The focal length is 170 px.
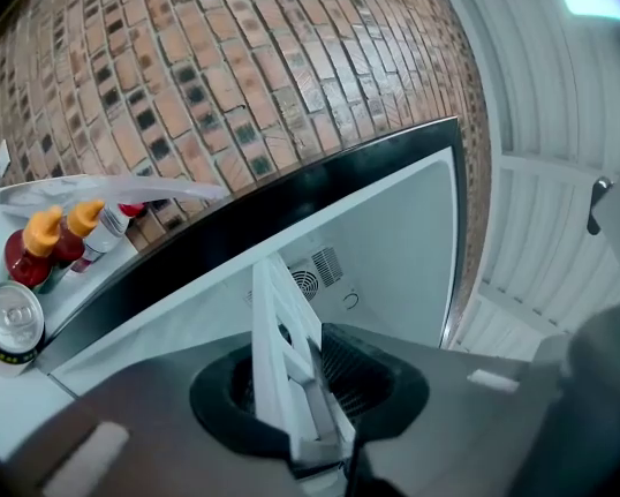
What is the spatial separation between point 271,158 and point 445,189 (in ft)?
1.142

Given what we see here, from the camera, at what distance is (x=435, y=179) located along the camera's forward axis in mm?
126

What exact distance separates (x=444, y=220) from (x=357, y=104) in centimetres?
42.8

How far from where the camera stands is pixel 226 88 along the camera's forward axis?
263 mm

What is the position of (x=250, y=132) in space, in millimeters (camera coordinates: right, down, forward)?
(-127, -253, 322)

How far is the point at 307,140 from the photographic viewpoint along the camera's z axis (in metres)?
0.373

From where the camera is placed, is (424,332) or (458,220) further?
(424,332)

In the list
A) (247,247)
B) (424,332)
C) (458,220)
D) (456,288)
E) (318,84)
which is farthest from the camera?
(318,84)

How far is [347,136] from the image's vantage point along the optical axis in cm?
40.2

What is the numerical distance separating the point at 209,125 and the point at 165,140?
0.326 feet

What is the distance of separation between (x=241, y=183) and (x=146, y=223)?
0.237m

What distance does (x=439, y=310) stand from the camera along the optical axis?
20.3 cm

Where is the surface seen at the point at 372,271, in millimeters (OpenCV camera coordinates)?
(120, 44, 322)

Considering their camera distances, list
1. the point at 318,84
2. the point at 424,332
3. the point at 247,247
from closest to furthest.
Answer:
1. the point at 247,247
2. the point at 424,332
3. the point at 318,84

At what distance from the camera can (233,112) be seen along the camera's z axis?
0.957ft

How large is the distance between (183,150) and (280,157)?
21.4 cm

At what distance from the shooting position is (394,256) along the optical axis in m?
0.237

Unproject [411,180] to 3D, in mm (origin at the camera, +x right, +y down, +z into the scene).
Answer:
(97, -64, 146)

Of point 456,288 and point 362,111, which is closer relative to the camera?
point 456,288

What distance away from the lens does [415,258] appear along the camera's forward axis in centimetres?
20.0

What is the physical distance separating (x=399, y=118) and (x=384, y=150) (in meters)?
0.547

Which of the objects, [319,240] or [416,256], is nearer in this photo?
[416,256]

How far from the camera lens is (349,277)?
384 mm
